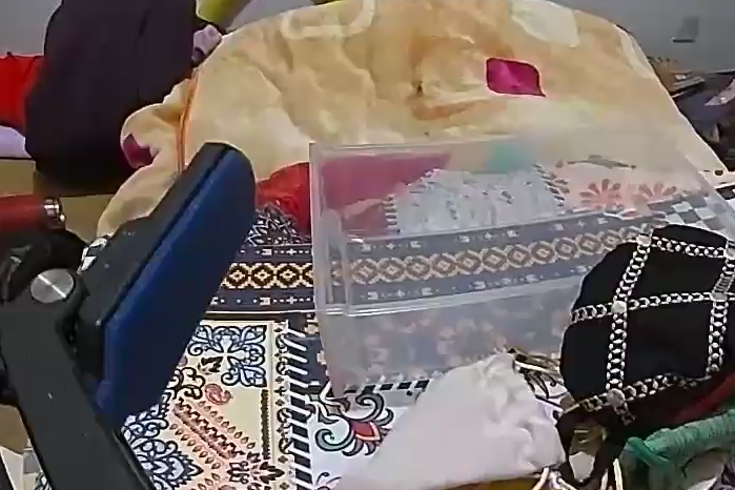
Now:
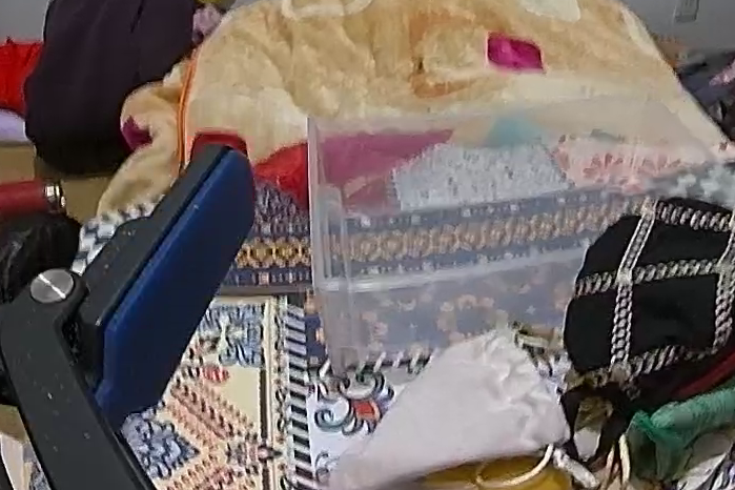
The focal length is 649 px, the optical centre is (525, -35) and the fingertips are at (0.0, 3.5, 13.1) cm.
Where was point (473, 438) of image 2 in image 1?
[471, 461]
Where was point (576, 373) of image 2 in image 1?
[572, 399]
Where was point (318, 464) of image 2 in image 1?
[319, 483]
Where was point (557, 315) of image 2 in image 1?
[554, 342]
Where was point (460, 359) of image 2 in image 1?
[458, 383]
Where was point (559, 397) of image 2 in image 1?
[556, 422]
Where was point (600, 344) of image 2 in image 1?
[596, 370]
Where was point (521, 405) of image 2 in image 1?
[518, 429]
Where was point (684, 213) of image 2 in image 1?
[680, 242]
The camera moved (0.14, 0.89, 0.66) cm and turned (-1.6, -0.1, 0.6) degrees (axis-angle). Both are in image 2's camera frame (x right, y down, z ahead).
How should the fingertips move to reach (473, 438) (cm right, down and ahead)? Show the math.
In image 1: (471, 461)
Lens distortion: too large to triangulate
Depth ≈ 21.8 cm
Right of the camera ≈ -2.2 cm
Down from the camera ≈ 19.8 cm
From the fingertips = (right, down, depth) − fingertips = (-2.2, 19.8, 21.8) − (0.0, 3.5, 13.1) = (-2.2, 16.3, 8.7) cm
Would closing now pinch that exact spot? no
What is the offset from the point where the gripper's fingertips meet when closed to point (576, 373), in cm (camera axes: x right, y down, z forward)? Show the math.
In image 1: (572, 399)
Lens distortion: too large to triangulate
Depth ≈ 27.5 cm
Right of the camera ≈ 2.6 cm
Down from the camera ≈ 20.3 cm
From the fingertips = (right, down, depth) − fingertips = (2.6, 20.3, 27.5) − (0.0, 3.5, 13.1) = (2.6, 16.8, 14.4) cm
Would closing now pinch that exact spot? no
